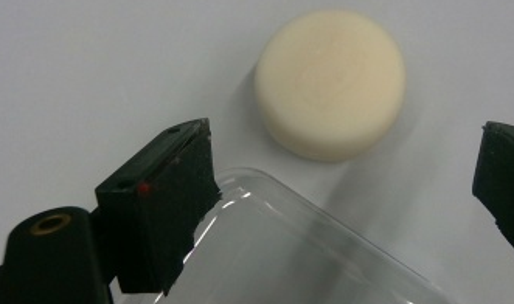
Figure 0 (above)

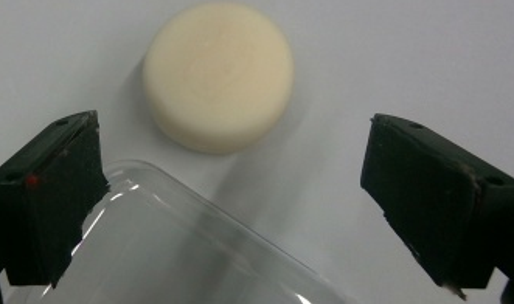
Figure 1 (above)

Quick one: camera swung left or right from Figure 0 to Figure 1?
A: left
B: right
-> B: right
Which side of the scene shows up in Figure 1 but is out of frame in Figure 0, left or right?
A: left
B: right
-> B: right
